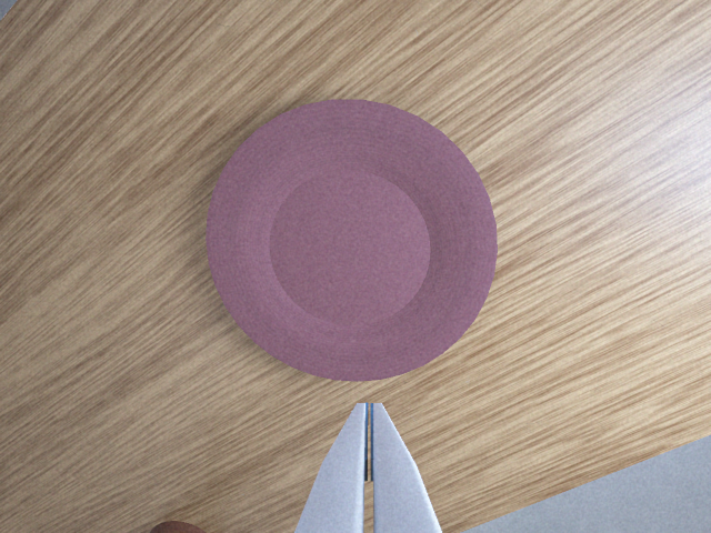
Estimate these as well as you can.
Q: If I'm looking through this camera, how far away is the plate at (x=351, y=240) (cm)? Format: JSON
A: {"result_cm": 32.0}
Q: Depth to the spot at (x=316, y=111), please. Give it in cm. Format: JSON
A: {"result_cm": 28.1}
Q: Which is more close to camera, the spot at (x=438, y=81) or the spot at (x=33, y=156)? Format: JSON
A: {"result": "spot at (x=438, y=81)"}
Q: Estimate how far from the lens the spot at (x=540, y=39) is. Give it in cm. Format: JSON
A: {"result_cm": 26.6}
